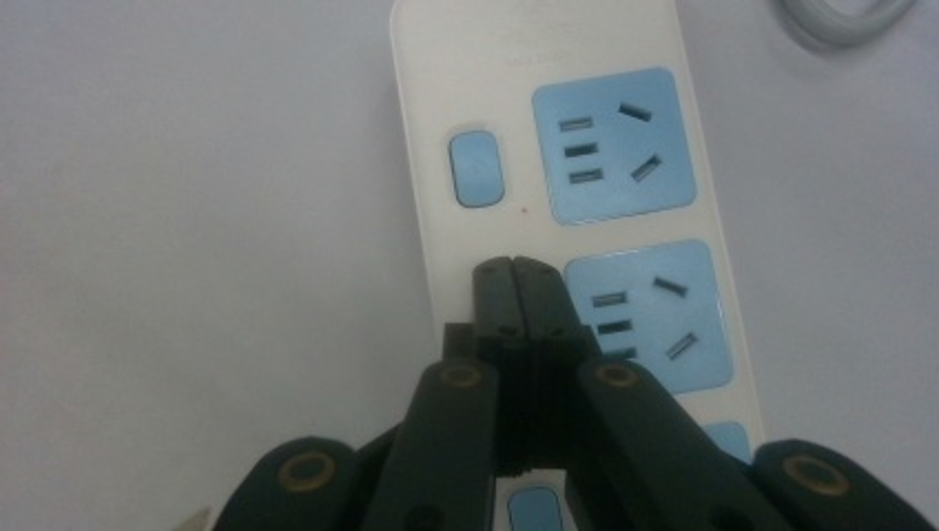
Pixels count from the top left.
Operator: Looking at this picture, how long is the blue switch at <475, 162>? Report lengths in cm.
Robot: It's 2 centimeters long.
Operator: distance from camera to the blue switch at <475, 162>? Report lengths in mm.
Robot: 114 millimeters from the camera.
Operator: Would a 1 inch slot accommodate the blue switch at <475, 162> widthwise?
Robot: yes
